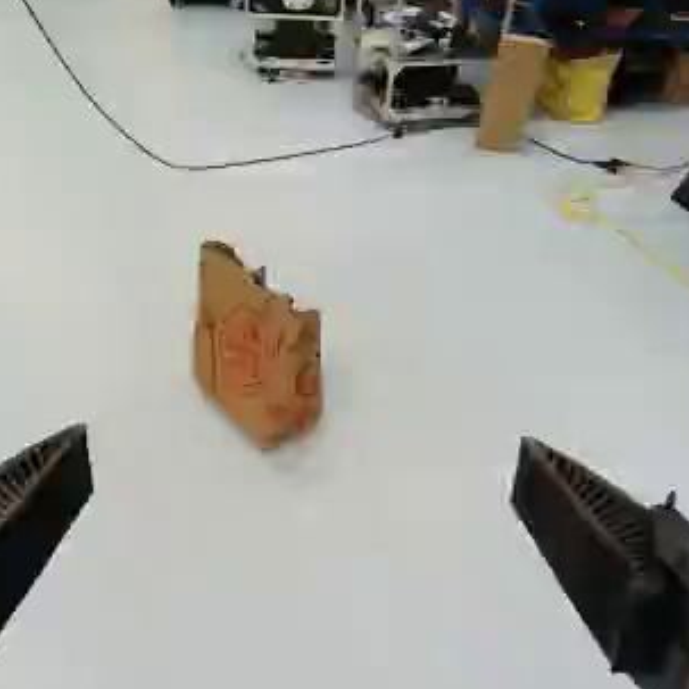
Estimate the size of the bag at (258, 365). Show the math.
True span ≈ 37.7 cm
Endpoints: (258, 271), (258, 446)
Apparent span = 446 - 271 = 175 px
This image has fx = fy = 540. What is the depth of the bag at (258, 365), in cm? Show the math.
Depth = focal length × true span / apparent span = 540 × 37.7 / 175 = 116.3 cm
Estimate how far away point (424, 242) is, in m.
1.837
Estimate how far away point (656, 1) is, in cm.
249.4
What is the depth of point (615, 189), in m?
2.158
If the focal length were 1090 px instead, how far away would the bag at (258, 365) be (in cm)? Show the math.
Depth = focal length × true span / apparent span = 1090 × 37.7 / 175 = 234.8 cm
